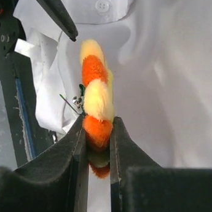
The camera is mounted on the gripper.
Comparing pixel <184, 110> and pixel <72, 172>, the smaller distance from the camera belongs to pixel <72, 172>.
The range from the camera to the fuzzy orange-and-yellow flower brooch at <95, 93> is 11.5 cm.
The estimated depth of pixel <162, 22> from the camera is 18.2 cm.
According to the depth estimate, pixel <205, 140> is 16.7 cm from the camera.
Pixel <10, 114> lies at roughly 40.0 cm from the camera.
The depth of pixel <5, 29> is 38.3 cm.
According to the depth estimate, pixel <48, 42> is 28.6 cm from the camera.
